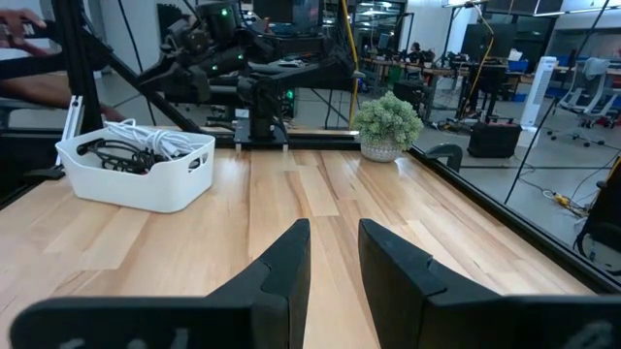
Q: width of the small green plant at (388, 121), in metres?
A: ~0.14 m.
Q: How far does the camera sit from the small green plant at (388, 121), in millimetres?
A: ~661 mm.
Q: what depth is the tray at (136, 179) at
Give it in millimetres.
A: ~432 mm.
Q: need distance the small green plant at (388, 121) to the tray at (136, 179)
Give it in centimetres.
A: ~48 cm.
